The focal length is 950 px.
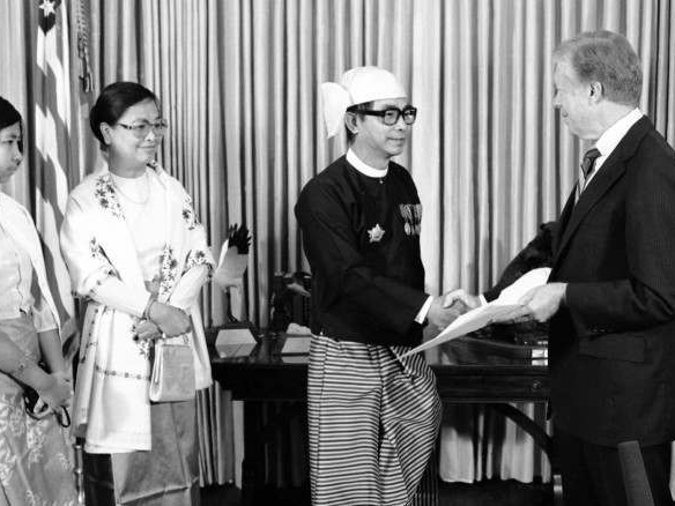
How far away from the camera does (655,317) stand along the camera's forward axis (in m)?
1.85

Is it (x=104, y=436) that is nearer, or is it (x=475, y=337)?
(x=104, y=436)

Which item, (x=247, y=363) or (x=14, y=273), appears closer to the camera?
(x=14, y=273)

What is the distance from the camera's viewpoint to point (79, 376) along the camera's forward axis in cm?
281

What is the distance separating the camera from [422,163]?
3765 millimetres

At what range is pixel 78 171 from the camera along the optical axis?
324cm

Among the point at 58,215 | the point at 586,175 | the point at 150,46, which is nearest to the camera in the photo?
the point at 586,175

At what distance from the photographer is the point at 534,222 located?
3.80 metres

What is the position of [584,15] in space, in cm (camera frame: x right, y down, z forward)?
(96, -92, 369)

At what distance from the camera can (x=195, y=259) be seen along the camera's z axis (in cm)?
293

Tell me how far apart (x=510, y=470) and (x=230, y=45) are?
2.05 metres

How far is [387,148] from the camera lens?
107 inches

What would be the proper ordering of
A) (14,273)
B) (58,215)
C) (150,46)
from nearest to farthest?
(14,273)
(58,215)
(150,46)

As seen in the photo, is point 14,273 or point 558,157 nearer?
point 14,273

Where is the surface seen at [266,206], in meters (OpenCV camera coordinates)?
(-0.28, -0.19, 3.82)

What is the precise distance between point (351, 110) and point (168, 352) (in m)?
0.89

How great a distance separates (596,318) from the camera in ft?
6.25

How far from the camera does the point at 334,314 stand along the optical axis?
106 inches

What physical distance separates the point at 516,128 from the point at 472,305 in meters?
1.40

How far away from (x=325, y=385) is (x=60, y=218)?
3.50 ft

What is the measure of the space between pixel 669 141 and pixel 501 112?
65 centimetres

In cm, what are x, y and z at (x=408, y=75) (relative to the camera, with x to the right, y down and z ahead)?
(28, -70, 375)

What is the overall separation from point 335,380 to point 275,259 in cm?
123
